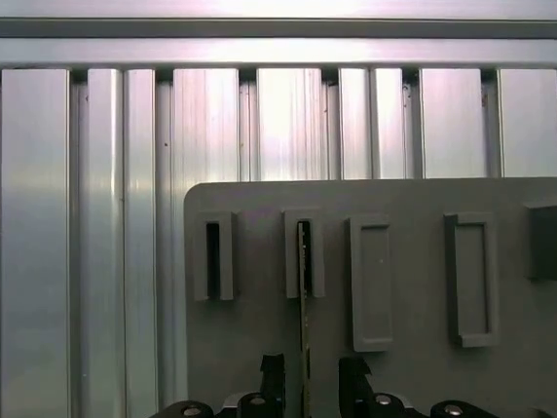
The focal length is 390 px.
Query: Quick one: depth of the fixture plate at (416, 278)? Answer in mm.
Result: about 173 millimeters
Query: Distance of the spot at (481, 258) from camera < 90 millimeters? Reply YES or NO.
Result: NO
Query: So how far away from us is the slotted grey fixture block at (306, 256) in this picture? Answer in mm.
Result: about 156 millimeters
Query: What's the camera's distance to the spot at (118, 7)? Answer in mm.
Result: about 188 millimeters
